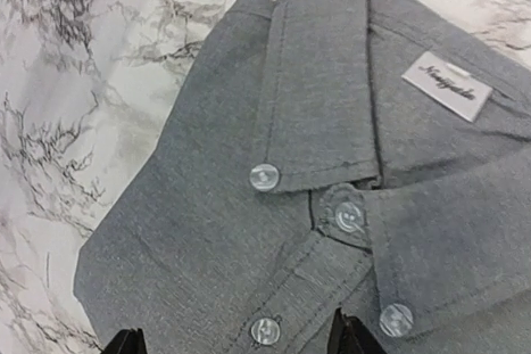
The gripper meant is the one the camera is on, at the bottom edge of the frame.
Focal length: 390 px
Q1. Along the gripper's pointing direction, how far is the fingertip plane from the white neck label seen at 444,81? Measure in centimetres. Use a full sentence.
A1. The forward distance from the fingertips along the tool axis to the white neck label seen at 444,81 is 7.0 centimetres.

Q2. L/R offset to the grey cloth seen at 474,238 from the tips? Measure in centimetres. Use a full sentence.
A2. Relative to the jaws, the side-to-side position of the grey cloth seen at 474,238 is 8.1 centimetres right.

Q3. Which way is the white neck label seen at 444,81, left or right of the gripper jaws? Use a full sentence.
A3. Relative to the gripper, the white neck label seen at 444,81 is on the right.

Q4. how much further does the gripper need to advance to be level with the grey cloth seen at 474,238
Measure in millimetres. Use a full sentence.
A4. In the pointing direction, the distance still to close between the jaws and the grey cloth seen at 474,238 is 23 millimetres.

